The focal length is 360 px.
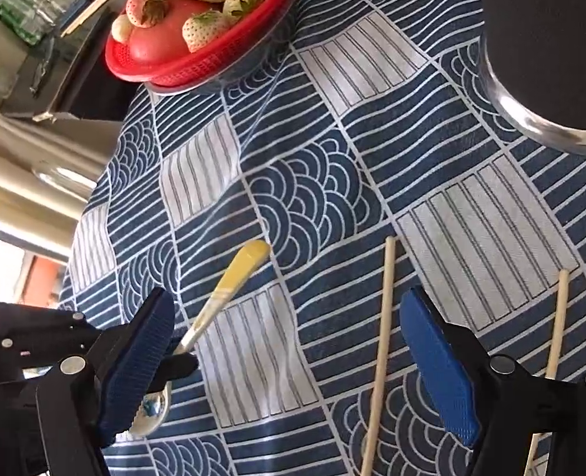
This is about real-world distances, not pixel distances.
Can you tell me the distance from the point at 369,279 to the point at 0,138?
0.894 m

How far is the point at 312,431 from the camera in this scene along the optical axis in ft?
0.569

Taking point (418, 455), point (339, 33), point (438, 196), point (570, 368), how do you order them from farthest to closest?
point (339, 33) → point (438, 196) → point (418, 455) → point (570, 368)

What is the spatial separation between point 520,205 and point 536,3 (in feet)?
0.319

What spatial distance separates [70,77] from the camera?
0.330 meters

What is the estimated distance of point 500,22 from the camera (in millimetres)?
121

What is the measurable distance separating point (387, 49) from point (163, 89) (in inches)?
6.53

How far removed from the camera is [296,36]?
0.823 feet

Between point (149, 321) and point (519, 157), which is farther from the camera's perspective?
point (519, 157)

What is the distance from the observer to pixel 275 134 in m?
0.236

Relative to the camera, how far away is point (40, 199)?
2.527ft

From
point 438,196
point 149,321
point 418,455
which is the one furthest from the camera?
point 438,196

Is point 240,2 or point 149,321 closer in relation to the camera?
point 149,321

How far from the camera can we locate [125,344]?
3.41 inches

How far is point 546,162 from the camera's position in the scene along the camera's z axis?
0.151 meters

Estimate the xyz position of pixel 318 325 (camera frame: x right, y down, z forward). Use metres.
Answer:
(0.014, 0.046, 0.188)

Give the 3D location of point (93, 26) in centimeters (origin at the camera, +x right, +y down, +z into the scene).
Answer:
(-24.4, -25.2, 33.6)

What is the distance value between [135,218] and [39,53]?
0.621 meters

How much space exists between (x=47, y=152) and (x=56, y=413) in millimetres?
910

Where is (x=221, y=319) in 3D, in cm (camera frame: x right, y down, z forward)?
(-4.4, 5.2, 22.0)

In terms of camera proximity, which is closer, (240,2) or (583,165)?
(583,165)

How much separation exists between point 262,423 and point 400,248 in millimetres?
124

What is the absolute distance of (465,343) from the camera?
0.289 feet
